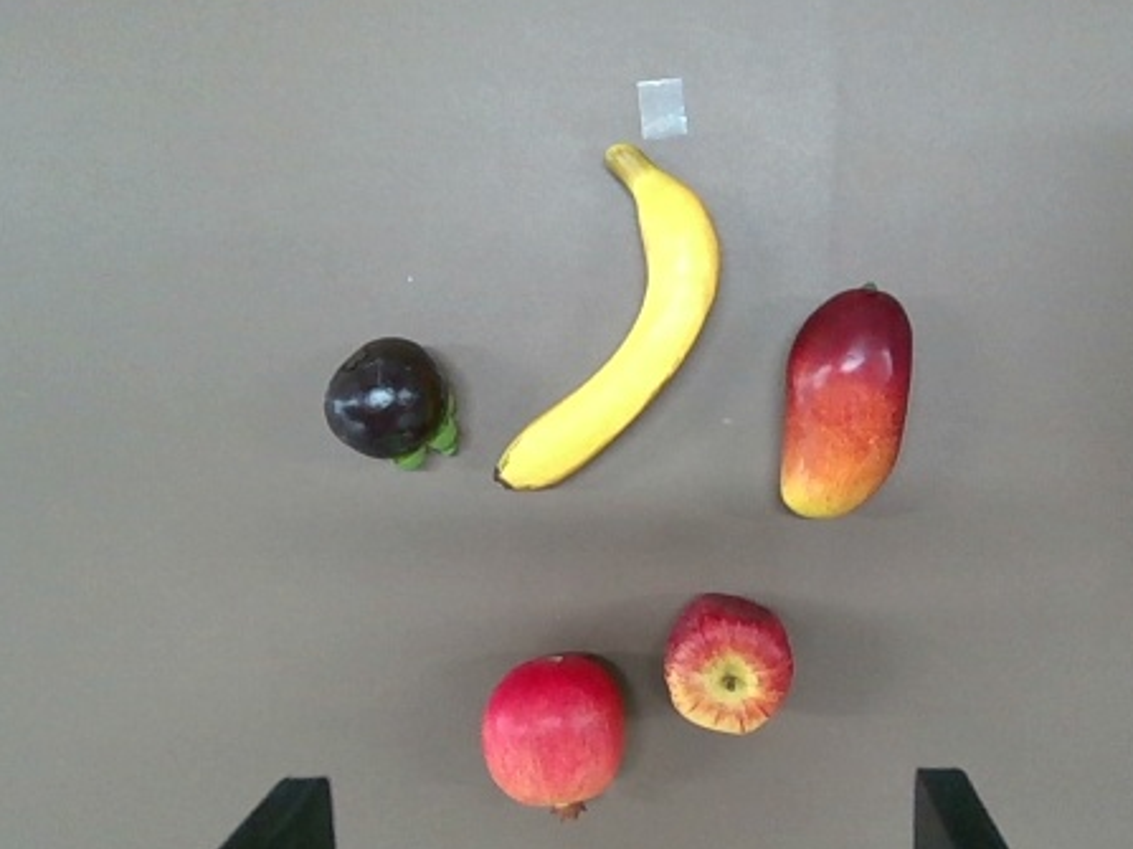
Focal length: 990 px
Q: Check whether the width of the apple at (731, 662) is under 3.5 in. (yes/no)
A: yes
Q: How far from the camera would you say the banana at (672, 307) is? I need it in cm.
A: 50.0
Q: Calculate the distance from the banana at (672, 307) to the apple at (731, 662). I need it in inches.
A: 7.2
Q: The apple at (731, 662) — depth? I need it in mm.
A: 495
